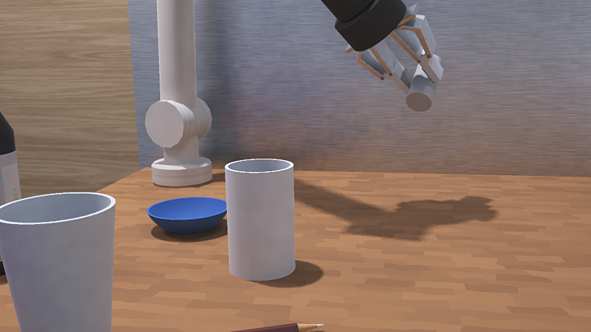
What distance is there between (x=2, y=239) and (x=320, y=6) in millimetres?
720

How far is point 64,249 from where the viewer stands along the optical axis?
38.9 centimetres

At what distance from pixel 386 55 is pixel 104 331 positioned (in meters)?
0.51

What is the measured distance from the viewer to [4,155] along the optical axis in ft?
1.91

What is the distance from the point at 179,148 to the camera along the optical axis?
0.95 metres

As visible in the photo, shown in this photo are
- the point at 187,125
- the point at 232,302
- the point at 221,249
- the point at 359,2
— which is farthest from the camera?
the point at 187,125

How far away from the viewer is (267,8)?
3.304 ft

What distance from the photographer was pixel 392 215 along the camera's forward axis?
0.78 metres

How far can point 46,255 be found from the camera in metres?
0.39

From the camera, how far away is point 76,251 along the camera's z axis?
394 millimetres

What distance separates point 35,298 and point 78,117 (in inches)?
60.71

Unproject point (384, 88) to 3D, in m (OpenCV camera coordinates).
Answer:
(0.153, -0.133, 1.000)

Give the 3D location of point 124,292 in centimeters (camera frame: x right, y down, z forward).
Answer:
(-16.0, 11.9, 54.8)

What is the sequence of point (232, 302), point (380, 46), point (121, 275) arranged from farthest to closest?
point (380, 46)
point (121, 275)
point (232, 302)

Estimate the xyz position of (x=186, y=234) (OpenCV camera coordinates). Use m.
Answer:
(-0.133, 0.084, 0.711)

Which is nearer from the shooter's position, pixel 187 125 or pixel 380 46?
pixel 380 46

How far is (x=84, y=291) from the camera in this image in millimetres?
406

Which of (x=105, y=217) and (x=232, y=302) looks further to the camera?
(x=232, y=302)

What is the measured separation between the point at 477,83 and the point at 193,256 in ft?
1.91

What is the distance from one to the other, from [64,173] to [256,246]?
1.50 meters

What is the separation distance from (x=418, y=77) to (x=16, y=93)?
1.51 metres

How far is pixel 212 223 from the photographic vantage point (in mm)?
705

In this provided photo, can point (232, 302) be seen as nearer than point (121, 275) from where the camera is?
Yes
